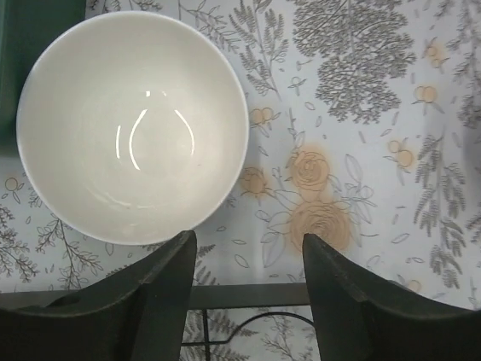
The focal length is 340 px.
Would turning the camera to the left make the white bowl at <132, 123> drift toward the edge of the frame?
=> No.
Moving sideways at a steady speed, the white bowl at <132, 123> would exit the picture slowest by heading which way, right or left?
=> Right.
